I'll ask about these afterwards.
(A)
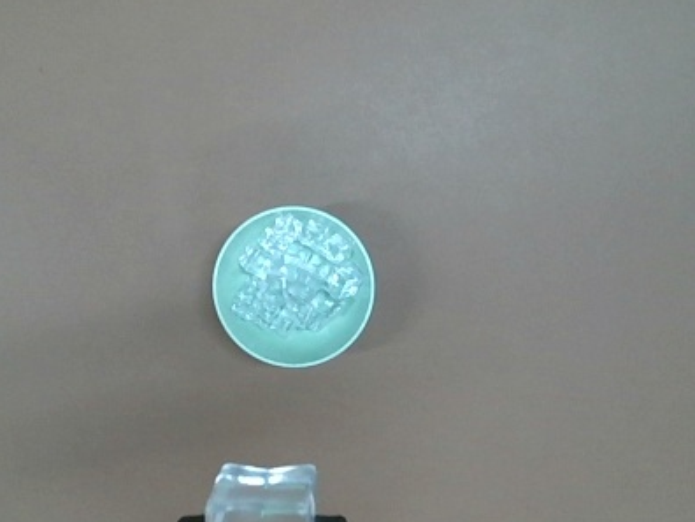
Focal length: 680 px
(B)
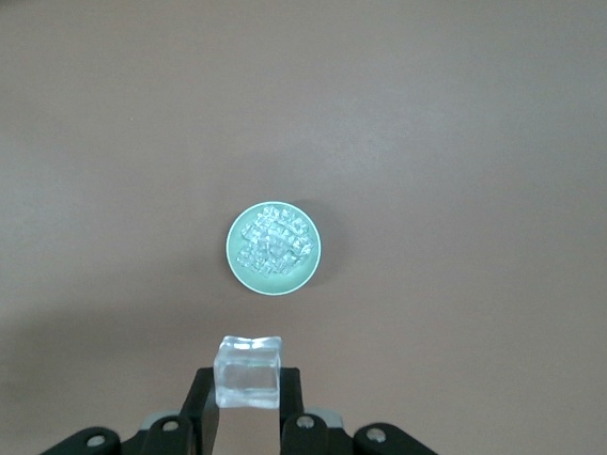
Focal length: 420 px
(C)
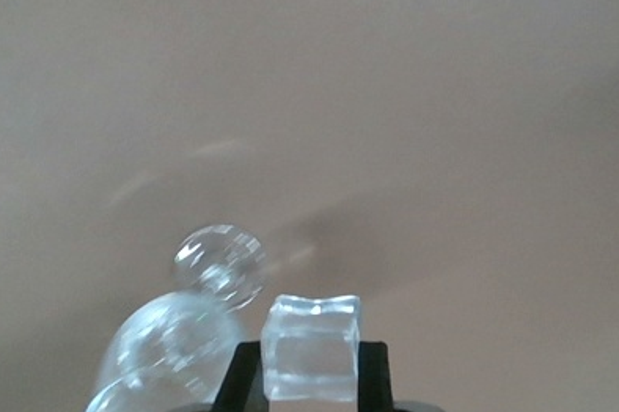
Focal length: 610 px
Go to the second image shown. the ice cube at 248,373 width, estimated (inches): 0.9
